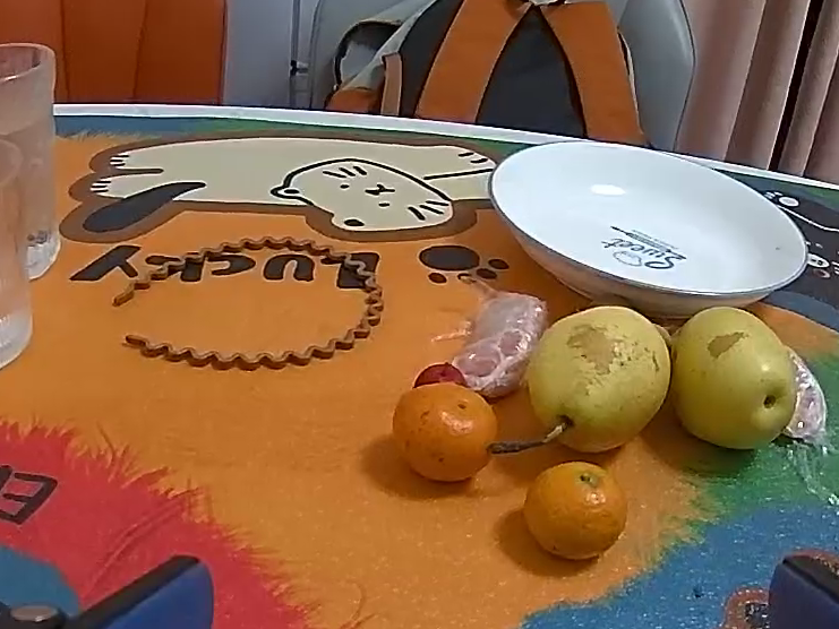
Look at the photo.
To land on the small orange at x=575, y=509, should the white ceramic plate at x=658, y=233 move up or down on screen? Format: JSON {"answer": "down"}
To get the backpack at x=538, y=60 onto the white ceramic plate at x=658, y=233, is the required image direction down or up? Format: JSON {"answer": "down"}
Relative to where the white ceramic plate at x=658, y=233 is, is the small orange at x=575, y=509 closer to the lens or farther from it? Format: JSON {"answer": "closer"}
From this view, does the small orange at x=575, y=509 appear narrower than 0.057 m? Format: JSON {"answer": true}
